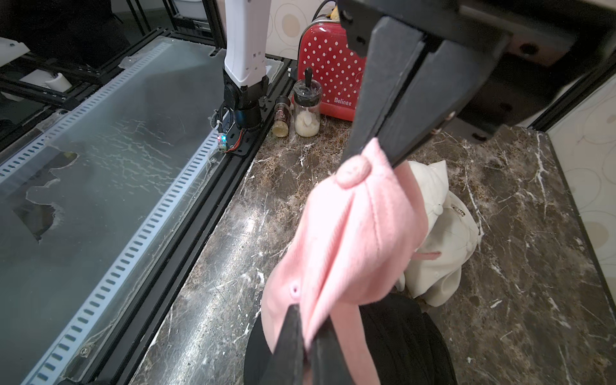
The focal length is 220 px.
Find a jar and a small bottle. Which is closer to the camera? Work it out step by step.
Jar: pixel (306, 94), depth ~ 45.8 cm
Small bottle: pixel (281, 124), depth ~ 51.7 cm
Compare the depths: 45.8 < 51.7
Closer: jar
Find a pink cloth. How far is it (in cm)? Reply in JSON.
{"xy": [362, 229], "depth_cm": 7.5}
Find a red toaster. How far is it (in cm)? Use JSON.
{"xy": [337, 64], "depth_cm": 48.1}
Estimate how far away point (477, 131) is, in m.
0.12
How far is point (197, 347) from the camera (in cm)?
32.1
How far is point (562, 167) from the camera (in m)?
0.55
